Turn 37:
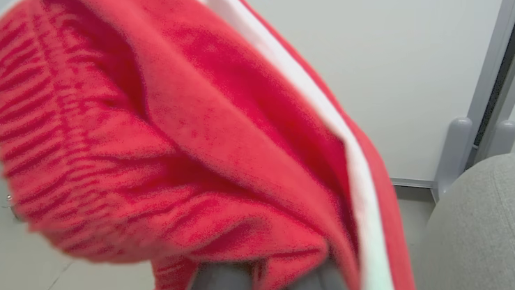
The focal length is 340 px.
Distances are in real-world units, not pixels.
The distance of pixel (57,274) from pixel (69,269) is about 0.8 inches.
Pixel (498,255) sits 11.5 inches from the camera.
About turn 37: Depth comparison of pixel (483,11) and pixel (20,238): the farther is pixel (20,238).
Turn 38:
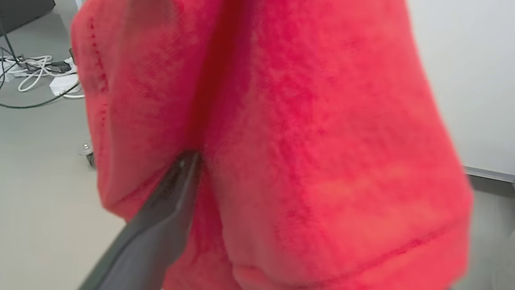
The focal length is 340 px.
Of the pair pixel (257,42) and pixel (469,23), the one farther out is pixel (469,23).
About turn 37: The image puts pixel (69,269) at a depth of 27.2 inches.
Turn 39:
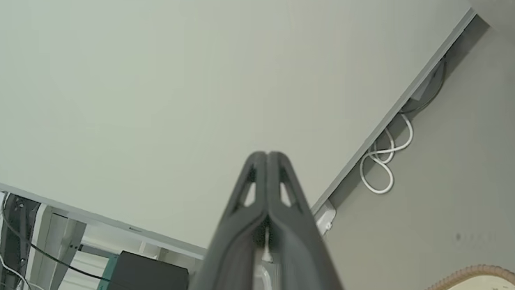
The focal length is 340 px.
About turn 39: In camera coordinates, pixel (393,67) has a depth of 28.3 inches.
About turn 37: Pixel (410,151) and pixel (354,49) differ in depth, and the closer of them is pixel (354,49).
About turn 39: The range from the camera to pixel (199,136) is 31.7 inches.
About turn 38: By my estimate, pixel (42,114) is 42.0 inches from the camera.
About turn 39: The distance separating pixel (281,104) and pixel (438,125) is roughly 13.6 inches.
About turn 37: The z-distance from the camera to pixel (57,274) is 26.9 inches.
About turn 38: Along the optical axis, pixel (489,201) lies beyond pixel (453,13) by 7.3 inches.
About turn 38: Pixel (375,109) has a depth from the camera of 2.5 inches.
